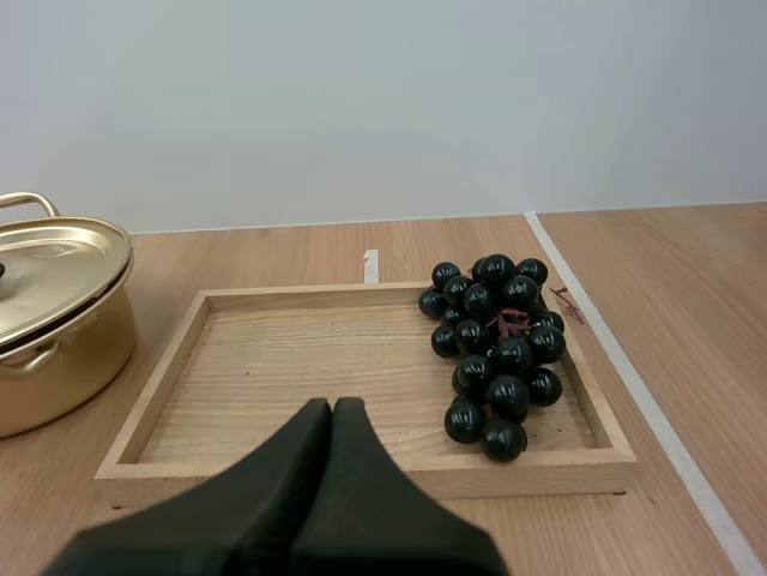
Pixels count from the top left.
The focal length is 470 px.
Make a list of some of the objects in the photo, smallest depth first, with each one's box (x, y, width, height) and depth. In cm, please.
1. gold metal pot: [0, 192, 135, 245]; 25.1 cm
2. black grape bunch: [418, 254, 148, 208]; 28.3 cm
3. gold pot lid: [0, 192, 131, 154]; 29.5 cm
4. wooden tray: [96, 283, 542, 223]; 30.5 cm

